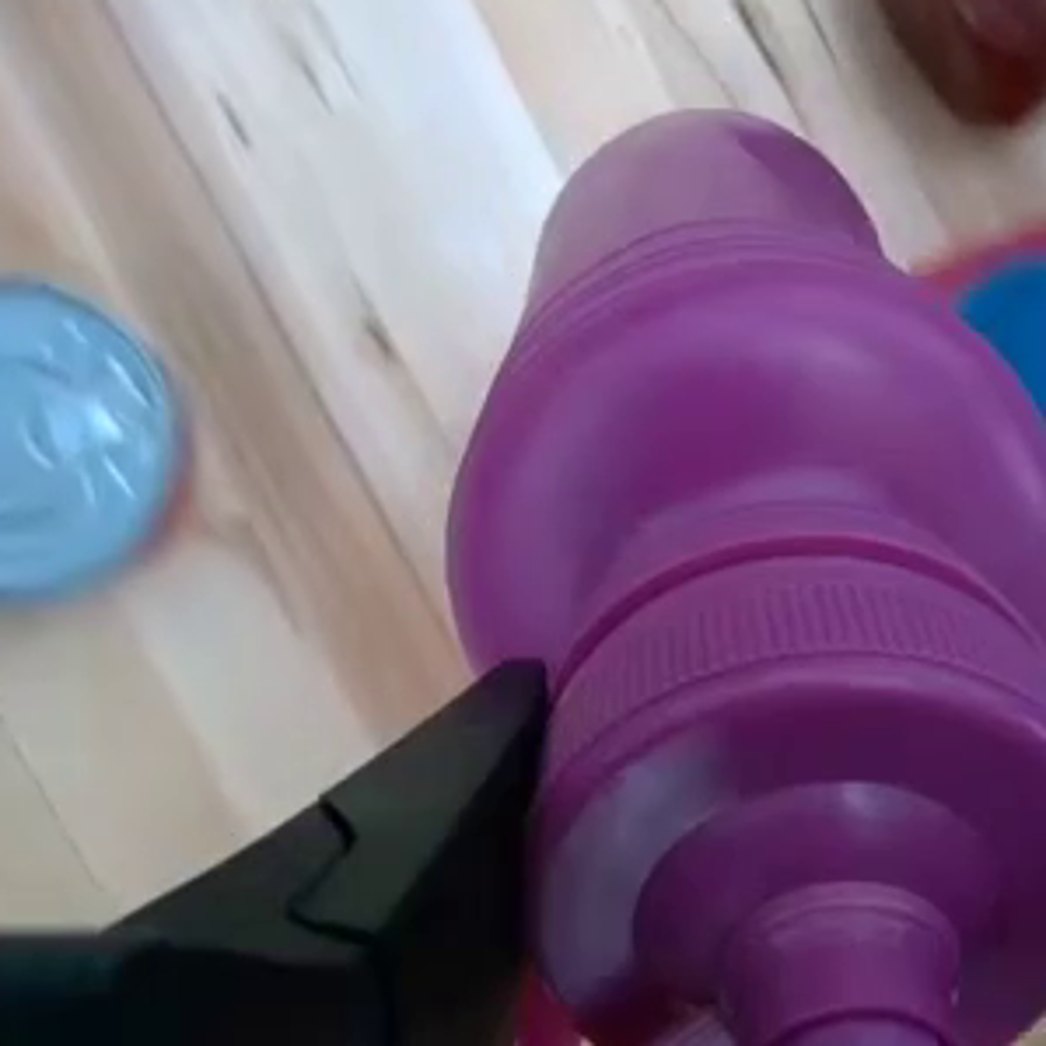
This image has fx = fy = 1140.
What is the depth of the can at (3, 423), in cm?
30.1
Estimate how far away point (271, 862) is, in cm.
6.7
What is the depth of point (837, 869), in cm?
7.7
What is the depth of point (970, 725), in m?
0.077
